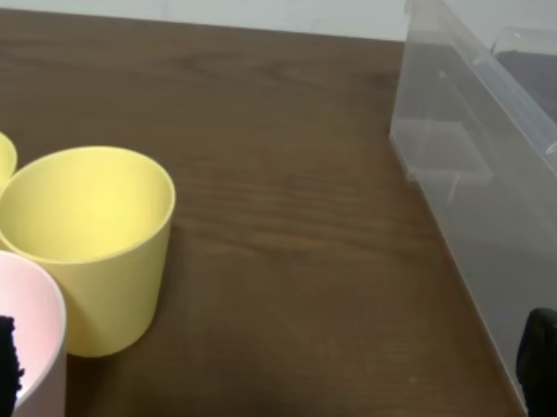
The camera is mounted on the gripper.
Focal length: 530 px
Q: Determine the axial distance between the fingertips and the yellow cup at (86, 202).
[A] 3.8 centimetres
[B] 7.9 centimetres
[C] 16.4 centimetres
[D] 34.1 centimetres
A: C
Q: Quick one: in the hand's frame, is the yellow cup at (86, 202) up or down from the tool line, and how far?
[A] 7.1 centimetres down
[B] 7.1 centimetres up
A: A
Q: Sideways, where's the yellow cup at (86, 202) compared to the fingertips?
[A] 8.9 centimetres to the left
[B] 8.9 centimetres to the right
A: A
